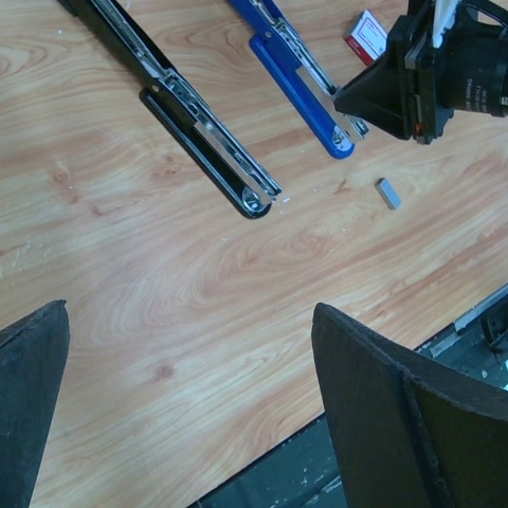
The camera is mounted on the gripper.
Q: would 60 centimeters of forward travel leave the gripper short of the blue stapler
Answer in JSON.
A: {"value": false}
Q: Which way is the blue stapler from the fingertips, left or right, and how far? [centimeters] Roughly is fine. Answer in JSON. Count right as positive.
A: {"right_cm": 11}
